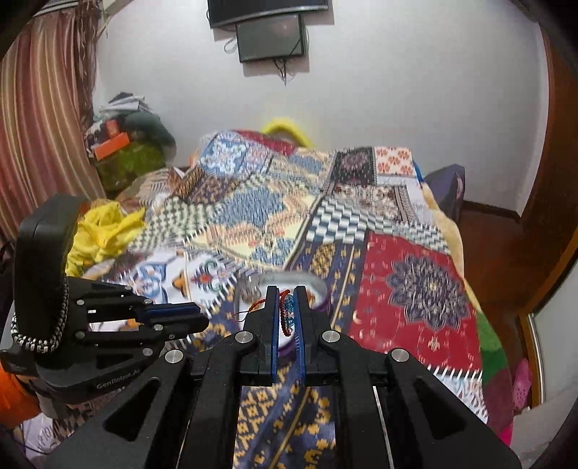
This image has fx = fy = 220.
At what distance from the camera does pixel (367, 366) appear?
About 6.3 centimetres.
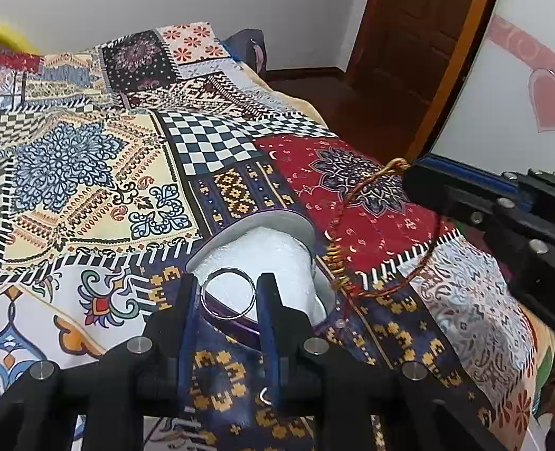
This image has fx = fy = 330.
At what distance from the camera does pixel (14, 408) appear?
About 4.5 centimetres.
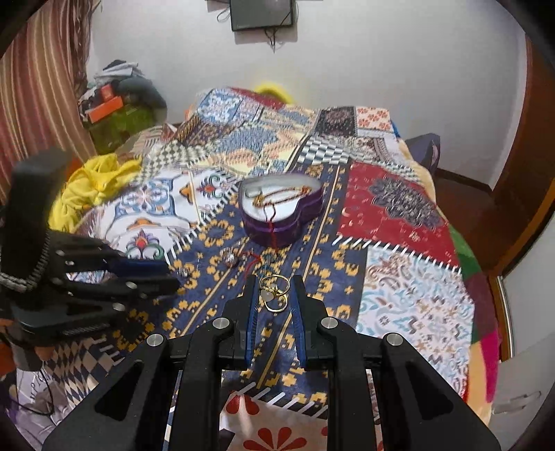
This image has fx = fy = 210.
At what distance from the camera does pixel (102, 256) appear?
About 14.3 centimetres.
